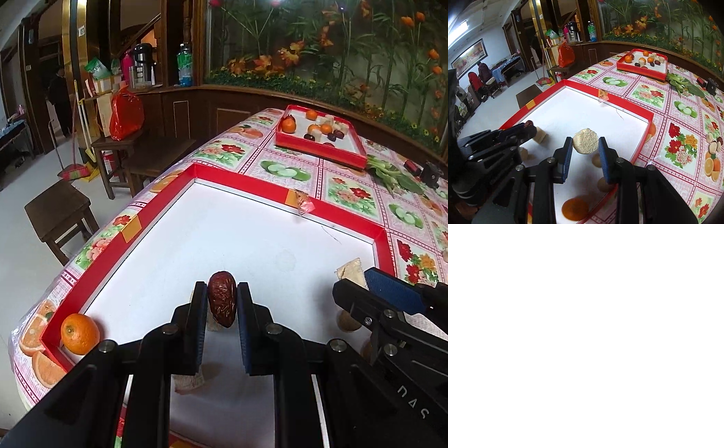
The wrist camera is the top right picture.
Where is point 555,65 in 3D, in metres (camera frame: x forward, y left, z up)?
(1.254, 0.389, 0.628)

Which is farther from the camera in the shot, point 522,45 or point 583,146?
point 522,45

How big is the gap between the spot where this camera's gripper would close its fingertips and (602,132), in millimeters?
48

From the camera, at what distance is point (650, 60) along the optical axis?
1.072 feet

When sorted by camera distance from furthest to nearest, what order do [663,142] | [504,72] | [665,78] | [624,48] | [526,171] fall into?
[504,72] → [624,48] → [665,78] → [663,142] → [526,171]

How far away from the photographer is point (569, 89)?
0.268 meters

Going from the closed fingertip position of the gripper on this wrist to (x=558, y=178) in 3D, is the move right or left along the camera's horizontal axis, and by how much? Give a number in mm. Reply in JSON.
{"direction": "left", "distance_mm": 20}

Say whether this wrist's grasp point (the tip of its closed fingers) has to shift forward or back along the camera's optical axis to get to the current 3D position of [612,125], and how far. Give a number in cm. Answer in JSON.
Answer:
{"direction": "forward", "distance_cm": 4.5}

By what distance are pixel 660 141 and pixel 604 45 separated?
119.4 centimetres

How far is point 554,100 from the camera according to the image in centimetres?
24.4

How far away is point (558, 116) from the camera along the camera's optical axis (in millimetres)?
206

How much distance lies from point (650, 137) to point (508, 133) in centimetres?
21.3

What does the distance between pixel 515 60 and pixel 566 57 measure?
7.478ft

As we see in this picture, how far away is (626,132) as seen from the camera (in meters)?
0.160

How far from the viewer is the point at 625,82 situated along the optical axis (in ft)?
0.890

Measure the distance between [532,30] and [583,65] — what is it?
2682 millimetres

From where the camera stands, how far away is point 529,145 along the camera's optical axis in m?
0.165

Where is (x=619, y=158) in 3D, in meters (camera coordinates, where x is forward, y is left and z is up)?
(0.078, -0.029, -0.037)

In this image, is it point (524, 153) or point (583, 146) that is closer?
point (583, 146)

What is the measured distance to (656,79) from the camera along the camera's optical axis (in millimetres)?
257

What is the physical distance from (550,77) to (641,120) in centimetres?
191.9

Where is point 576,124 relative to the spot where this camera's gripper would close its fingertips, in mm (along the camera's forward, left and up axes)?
(57, 16, 17)

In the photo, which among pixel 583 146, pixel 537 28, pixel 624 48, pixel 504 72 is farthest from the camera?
pixel 504 72

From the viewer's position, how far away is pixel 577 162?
0.450 ft

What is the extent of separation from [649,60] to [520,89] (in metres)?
2.377

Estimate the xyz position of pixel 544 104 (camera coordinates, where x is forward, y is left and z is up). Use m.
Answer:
(0.241, 0.096, 0.023)

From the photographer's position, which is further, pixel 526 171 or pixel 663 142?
pixel 663 142
